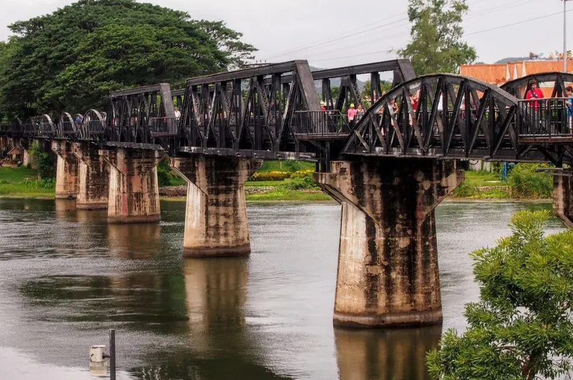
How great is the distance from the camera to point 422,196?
39936 millimetres

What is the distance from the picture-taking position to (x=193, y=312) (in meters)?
46.2

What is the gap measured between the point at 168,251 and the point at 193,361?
2910 centimetres

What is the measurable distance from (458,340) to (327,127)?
16.8m

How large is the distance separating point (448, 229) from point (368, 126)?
109 ft

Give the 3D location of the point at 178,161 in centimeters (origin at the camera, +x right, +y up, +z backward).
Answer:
(-621, 166, -6203)

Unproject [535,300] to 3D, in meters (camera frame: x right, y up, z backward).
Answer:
(5.50, -2.44, -23.79)

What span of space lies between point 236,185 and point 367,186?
22235mm

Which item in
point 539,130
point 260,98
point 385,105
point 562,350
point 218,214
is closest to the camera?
point 562,350

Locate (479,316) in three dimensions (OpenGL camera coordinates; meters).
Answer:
(4.42, -2.89, -24.68)

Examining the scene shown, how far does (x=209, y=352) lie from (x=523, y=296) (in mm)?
16463

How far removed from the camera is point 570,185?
1279 inches

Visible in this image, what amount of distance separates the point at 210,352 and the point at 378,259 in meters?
7.00

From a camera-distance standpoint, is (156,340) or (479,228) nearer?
(156,340)

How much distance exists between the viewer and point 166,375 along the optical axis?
115 feet

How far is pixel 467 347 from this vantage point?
24402 mm

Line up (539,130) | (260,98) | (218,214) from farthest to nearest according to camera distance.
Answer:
(218,214) → (260,98) → (539,130)

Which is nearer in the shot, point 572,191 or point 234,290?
point 572,191

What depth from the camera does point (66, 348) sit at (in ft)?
127

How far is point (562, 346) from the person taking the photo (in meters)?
23.2

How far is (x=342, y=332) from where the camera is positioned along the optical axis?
39995 mm

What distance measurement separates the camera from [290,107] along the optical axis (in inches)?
1713

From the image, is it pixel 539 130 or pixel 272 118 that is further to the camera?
pixel 272 118
